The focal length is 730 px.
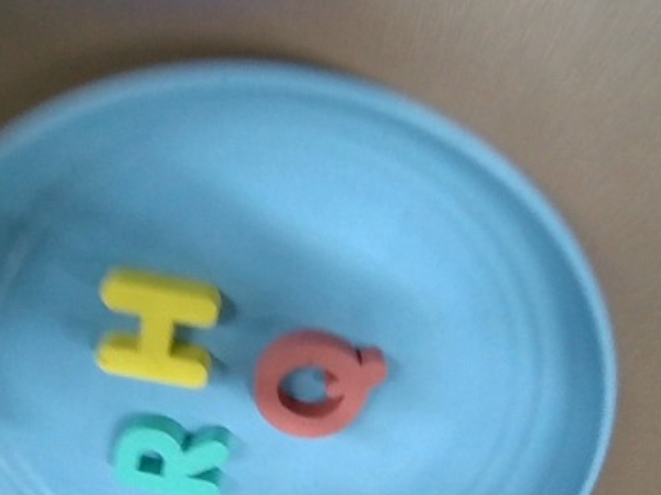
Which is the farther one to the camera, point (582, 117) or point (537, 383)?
point (537, 383)

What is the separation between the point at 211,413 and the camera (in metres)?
0.21

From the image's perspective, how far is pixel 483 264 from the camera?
0.20 metres

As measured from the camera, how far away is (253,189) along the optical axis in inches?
7.35

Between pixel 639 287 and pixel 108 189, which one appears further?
pixel 639 287

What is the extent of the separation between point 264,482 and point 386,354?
60 millimetres

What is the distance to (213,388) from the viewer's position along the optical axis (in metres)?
0.21

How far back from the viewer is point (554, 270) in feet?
0.61

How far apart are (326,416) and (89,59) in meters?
0.11

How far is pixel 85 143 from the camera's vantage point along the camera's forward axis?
0.17m

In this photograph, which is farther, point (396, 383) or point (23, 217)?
point (396, 383)

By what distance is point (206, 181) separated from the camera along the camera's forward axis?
18.5cm

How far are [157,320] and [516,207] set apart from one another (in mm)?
96

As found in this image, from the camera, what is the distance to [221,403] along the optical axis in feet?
0.70

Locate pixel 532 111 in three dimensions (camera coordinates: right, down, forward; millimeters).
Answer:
(49, -33, 188)

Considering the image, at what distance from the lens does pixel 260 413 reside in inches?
8.10

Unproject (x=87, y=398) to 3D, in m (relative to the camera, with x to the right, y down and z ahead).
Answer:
(-0.072, 0.045, 0.209)

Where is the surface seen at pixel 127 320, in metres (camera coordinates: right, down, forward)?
(-0.057, 0.021, 0.200)

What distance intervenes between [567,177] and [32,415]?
6.51 inches

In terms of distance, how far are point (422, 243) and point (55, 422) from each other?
0.12 metres
